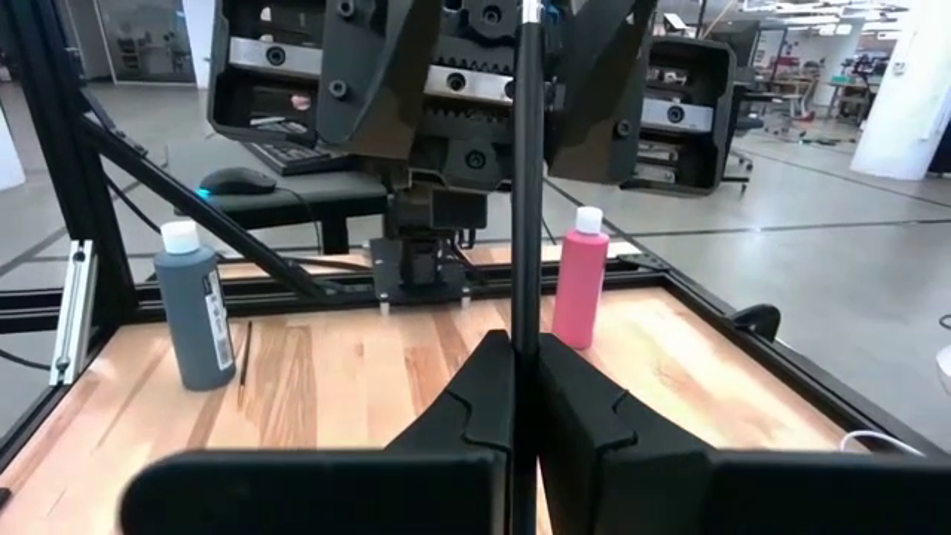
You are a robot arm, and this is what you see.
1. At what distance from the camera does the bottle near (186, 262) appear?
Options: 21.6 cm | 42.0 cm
42.0 cm
